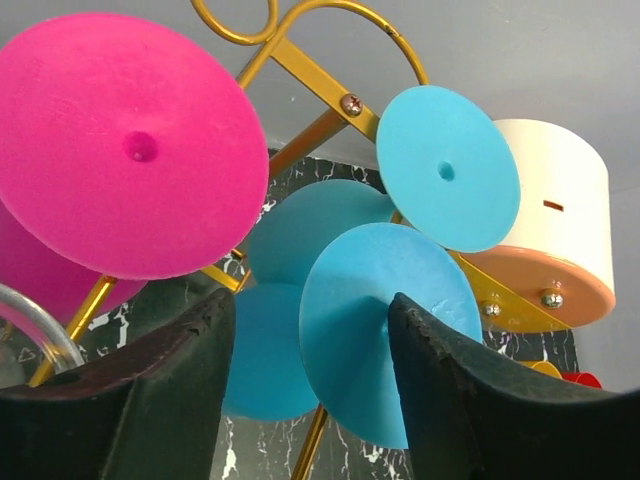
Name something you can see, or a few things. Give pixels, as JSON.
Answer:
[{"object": "wine glass rack", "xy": [310, 140]}]

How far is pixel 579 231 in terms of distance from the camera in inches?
16.86

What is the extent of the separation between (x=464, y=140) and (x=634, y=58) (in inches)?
15.41

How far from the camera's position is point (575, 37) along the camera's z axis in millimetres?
406

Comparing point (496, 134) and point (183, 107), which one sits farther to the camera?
point (496, 134)

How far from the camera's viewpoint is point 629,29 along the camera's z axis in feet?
1.314

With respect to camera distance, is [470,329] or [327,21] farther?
[327,21]

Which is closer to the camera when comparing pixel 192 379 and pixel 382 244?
pixel 192 379

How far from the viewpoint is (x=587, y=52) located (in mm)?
430

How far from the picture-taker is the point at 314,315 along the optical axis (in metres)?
0.133

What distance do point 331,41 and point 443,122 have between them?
0.246m

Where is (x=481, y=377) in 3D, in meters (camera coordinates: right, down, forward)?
(0.027, 0.023, 0.073)

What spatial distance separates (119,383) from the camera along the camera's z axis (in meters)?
0.067

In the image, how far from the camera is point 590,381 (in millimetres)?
563

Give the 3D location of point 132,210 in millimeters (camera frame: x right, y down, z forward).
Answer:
(-47, -7, 109)

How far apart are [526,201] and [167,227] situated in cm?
40.0

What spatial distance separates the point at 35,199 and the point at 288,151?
0.404 ft

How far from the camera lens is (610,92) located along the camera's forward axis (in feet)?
1.654
